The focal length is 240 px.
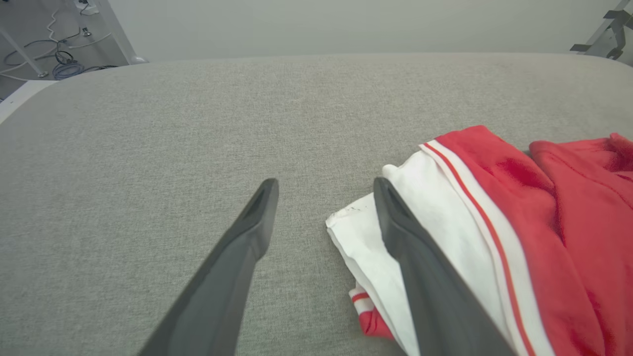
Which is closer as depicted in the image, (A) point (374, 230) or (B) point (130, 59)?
(A) point (374, 230)

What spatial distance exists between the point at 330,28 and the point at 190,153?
46.2 cm

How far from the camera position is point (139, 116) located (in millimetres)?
253

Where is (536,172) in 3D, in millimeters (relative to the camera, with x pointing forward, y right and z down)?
(168, 158, 2)

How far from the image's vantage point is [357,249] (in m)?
0.16

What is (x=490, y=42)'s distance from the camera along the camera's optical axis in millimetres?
599

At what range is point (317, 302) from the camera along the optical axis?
156 mm

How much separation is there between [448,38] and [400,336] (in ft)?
2.21

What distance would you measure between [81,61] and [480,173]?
1476 mm

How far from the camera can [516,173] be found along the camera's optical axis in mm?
173

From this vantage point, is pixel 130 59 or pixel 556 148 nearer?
pixel 556 148

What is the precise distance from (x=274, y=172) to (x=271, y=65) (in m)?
0.19

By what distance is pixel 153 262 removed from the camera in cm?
16.6

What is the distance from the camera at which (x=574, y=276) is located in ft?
0.40

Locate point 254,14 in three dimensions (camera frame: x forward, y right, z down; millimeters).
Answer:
(503, -128, -329)

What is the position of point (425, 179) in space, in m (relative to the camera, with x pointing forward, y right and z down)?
(0.175, 0.080, 0.007)

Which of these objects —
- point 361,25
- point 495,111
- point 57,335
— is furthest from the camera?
point 361,25

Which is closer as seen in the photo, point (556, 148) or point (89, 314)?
point (89, 314)

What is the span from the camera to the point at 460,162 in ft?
0.59

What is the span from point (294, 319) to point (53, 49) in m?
1.61

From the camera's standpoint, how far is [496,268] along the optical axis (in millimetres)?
131

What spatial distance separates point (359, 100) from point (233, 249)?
241 millimetres

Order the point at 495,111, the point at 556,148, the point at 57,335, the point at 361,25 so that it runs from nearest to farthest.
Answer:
the point at 57,335 → the point at 556,148 → the point at 495,111 → the point at 361,25
